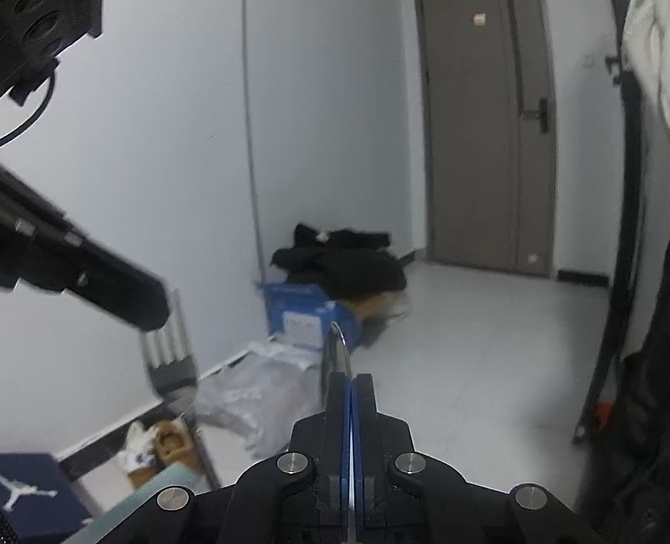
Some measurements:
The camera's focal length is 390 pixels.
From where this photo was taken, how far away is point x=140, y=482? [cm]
75.6 cm
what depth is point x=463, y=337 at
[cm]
154.1 cm
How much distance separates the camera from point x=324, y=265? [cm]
126.6 cm
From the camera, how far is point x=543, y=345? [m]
1.393 m
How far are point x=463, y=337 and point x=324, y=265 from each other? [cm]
70.0 cm
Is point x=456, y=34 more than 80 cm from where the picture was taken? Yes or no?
Yes
